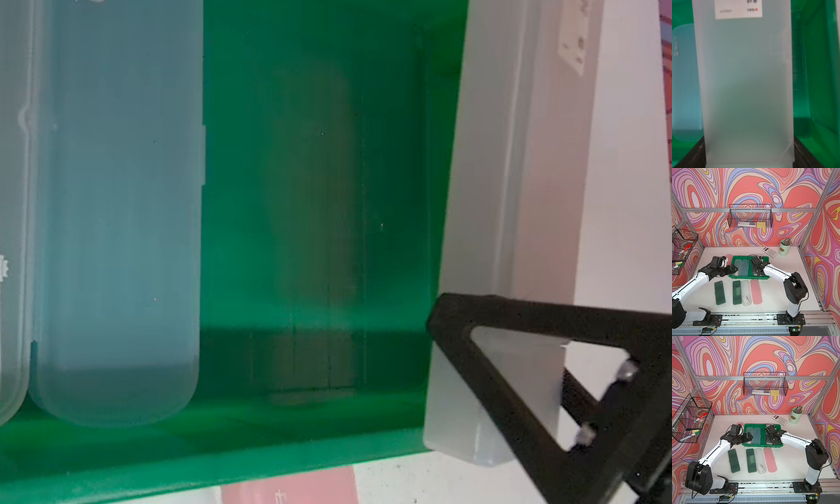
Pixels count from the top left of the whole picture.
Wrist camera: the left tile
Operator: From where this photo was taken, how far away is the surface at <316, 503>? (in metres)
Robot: Its depth is about 0.308 metres.
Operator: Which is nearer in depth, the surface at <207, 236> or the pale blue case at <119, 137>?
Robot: The pale blue case at <119, 137>, it seems.
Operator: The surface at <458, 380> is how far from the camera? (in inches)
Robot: Roughly 10.0 inches from the viewpoint.
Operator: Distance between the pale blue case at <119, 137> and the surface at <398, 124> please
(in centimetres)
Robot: Somewhere around 20.1 centimetres.
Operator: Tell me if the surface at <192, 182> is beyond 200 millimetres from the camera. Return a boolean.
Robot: True
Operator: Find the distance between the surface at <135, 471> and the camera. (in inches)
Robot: That's 7.2 inches.
